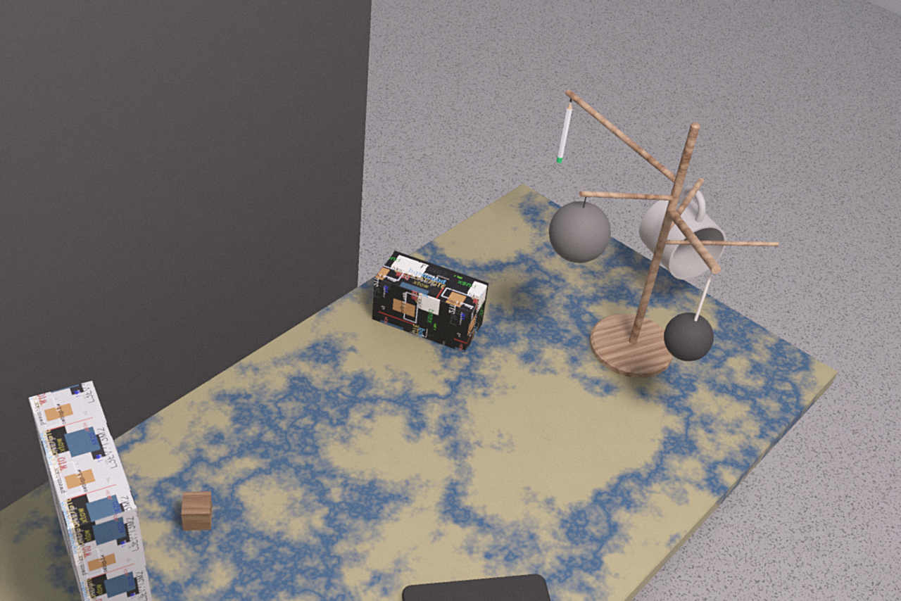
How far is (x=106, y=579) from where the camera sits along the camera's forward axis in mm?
1039

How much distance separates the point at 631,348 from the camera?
4.844 feet

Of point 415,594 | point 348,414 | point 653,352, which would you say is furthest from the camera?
point 653,352

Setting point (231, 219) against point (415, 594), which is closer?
point (415, 594)

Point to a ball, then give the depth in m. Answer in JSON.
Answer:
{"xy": [688, 337], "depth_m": 1.250}

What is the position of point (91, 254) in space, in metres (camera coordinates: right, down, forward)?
(-0.530, -0.068, 1.628)

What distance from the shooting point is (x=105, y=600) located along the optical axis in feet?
3.478

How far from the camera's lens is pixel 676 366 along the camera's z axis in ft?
4.855

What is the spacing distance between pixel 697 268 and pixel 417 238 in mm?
1146

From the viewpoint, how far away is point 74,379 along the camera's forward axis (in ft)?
5.716

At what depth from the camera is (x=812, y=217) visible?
278.7cm

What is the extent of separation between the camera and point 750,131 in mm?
3054

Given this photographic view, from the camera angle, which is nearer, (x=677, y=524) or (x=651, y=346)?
(x=677, y=524)

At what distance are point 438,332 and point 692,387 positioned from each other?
1.123 ft

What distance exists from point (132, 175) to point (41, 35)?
28.4 centimetres

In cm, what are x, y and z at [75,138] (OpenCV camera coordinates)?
(-50.7, -21.9, 149.4)

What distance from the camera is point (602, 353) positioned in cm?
146.4

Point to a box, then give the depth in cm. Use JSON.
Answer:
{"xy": [429, 300], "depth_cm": 142.6}

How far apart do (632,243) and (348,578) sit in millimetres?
1611
